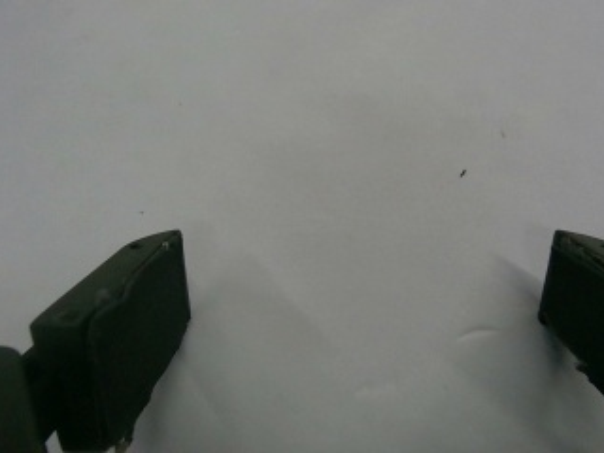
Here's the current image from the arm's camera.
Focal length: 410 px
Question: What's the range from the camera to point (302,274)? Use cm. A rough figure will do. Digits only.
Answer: 10

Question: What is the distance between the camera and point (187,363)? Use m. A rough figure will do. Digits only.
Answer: 0.10

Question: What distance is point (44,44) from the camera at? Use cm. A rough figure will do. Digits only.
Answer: 15

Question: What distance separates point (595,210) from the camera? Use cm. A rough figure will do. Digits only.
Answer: 11

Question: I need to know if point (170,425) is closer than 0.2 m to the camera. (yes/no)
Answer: Yes.

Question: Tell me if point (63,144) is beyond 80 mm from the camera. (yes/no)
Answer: Yes.

